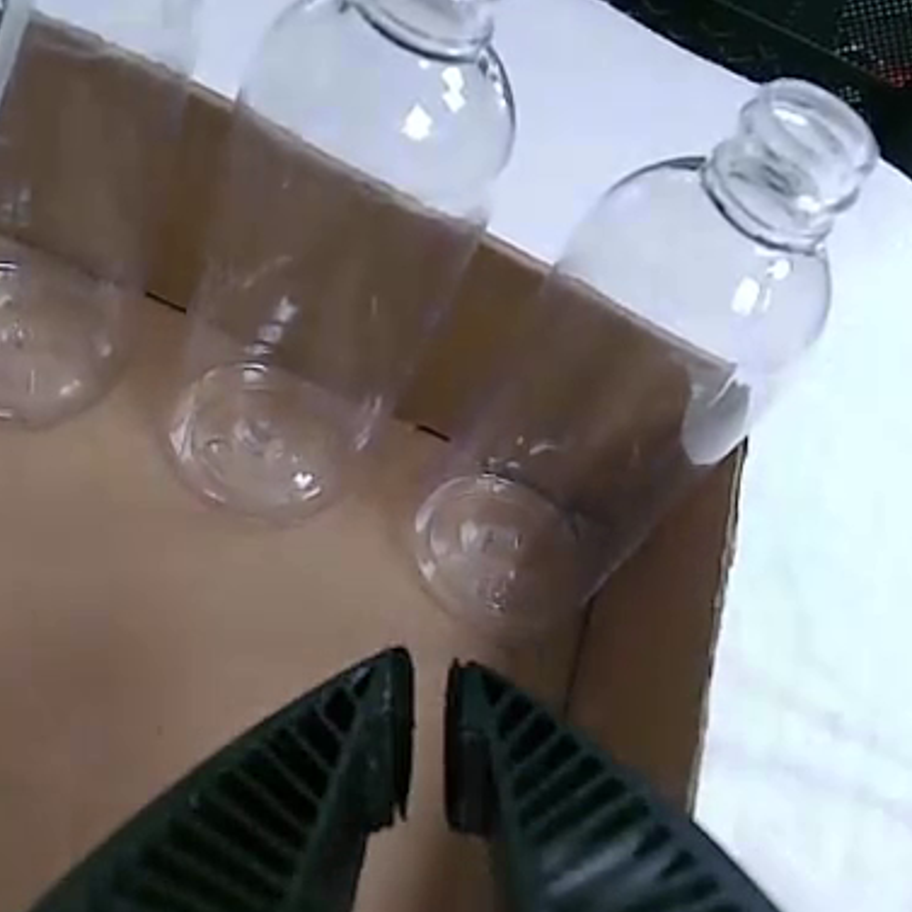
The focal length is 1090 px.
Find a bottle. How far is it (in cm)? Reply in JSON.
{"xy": [676, 310], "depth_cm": 16.9}
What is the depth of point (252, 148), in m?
0.17
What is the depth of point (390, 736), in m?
0.13
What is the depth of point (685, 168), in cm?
16.5
